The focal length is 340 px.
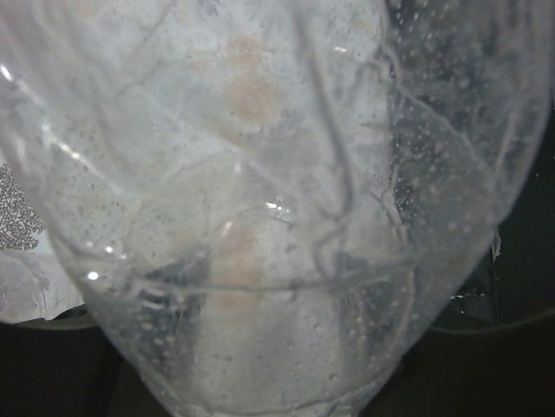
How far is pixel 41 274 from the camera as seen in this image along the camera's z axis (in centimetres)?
24.5

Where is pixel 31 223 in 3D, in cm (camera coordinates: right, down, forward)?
(-17.9, 0.9, 25.2)

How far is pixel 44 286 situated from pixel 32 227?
4.5 cm

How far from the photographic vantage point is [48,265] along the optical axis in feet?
0.806

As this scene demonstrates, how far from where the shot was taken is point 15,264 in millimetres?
247

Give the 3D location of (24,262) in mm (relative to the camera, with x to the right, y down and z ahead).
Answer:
(-181, 37, 247)

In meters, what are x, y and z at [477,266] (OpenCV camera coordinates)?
(0.148, 0.039, 0.242)

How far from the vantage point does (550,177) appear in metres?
0.248

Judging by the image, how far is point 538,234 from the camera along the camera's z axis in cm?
24.1

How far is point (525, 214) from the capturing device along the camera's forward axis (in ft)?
0.800

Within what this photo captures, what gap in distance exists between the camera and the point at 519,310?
0.233 meters

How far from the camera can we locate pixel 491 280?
23.8cm

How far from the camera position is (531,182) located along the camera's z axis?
0.247m
